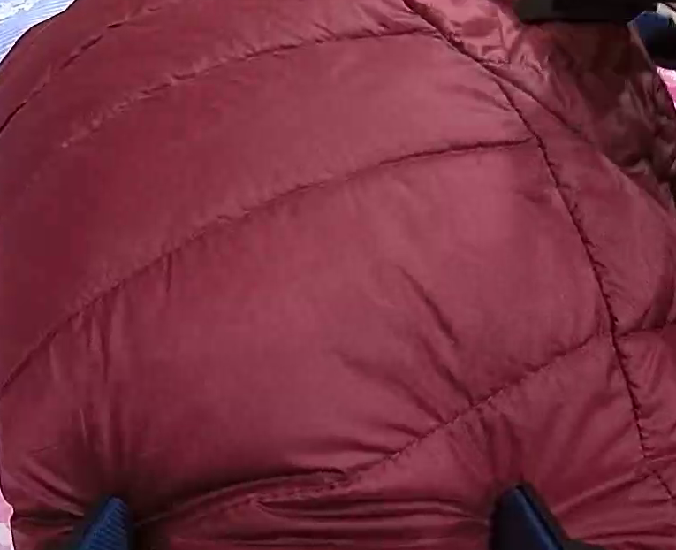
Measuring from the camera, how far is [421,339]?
114mm

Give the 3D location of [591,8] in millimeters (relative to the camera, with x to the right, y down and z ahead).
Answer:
(87, -95, 158)

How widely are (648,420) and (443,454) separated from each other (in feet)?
0.210

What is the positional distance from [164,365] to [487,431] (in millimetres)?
71

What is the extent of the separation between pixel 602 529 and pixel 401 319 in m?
0.072

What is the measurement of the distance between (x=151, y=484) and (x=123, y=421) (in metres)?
0.014

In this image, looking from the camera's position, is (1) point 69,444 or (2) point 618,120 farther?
(2) point 618,120

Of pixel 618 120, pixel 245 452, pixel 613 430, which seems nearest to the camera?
pixel 245 452

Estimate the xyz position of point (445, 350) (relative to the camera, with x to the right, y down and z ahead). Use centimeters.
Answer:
(2.3, 1.6, 11.5)

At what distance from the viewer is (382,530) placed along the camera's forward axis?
9.9 cm

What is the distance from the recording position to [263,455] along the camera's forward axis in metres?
0.101

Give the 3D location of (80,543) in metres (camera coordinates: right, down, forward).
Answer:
(-0.047, 0.047, 0.081)

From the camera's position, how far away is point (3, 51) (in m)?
0.333

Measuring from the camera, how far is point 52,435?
0.344 ft

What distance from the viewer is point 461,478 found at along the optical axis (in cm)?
10.8

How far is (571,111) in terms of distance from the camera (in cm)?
15.6

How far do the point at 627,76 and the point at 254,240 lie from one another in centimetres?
14.2

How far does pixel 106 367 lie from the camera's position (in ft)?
0.345

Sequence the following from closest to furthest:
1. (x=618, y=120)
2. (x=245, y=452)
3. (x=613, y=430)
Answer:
(x=245, y=452) → (x=613, y=430) → (x=618, y=120)

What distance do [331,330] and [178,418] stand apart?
0.035 metres

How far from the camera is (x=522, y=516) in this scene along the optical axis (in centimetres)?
9.7

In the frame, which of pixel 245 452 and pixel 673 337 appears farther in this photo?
pixel 673 337

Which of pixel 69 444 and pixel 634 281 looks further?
pixel 634 281
